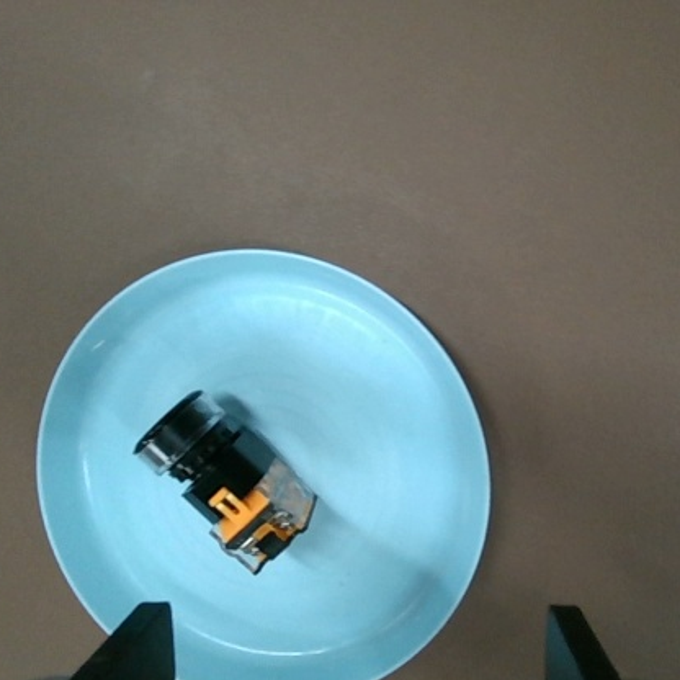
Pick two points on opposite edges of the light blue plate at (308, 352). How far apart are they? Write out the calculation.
Physical span ≈ 18.6 cm
Edges: (76, 341), (453, 609)
Span in pixels = √((453 − 76)² + (609 − 341)²) = 463 px
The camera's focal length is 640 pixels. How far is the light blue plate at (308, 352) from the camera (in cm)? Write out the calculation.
Distance from the camera = focal length × physical span / span in pixels = 640 × 18.6 / 463 = 25.7 cm
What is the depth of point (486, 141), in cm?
24.5
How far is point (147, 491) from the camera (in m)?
0.274
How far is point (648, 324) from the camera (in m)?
0.247
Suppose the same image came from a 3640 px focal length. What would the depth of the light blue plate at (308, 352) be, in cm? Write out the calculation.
Distance from the camera = focal length × physical span / span in pixels = 3640 × 18.6 / 463 = 146.2 cm
